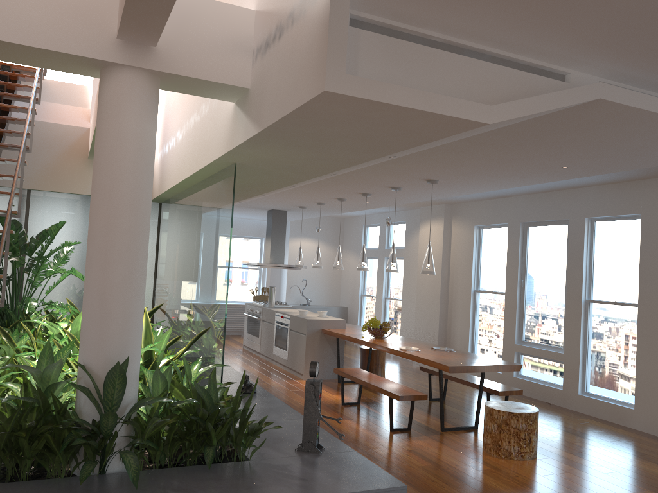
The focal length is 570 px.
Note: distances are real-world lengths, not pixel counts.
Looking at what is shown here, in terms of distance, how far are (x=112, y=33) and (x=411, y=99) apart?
1702 mm

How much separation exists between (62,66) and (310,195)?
4772 millimetres

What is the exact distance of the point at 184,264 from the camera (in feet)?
18.6

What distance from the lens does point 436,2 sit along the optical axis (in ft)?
8.12

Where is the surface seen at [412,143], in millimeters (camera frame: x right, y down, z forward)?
(477, -586, 3239)

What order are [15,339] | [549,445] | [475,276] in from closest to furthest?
[15,339]
[549,445]
[475,276]

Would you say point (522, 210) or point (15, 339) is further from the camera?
point (522, 210)

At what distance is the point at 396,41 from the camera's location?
2681mm

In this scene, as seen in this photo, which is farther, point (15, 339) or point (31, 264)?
point (31, 264)

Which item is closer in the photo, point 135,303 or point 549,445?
point 135,303

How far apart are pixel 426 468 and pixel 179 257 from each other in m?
3.18

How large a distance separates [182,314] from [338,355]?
9.03 feet

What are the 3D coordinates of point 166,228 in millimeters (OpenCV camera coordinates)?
(-1962, -221, 6863)

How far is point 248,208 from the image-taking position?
1003cm

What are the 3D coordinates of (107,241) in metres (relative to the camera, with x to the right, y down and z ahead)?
(-1.20, -0.03, 3.09)

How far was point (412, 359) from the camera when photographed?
5841 mm

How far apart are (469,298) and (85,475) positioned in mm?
6866

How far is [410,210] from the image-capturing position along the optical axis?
34.3 feet

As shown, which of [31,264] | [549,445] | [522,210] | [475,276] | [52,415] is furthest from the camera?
[475,276]

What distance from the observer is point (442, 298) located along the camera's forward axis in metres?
9.25

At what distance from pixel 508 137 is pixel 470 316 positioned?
515 cm

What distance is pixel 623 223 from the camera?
6.56 m

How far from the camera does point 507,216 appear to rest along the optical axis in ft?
26.6
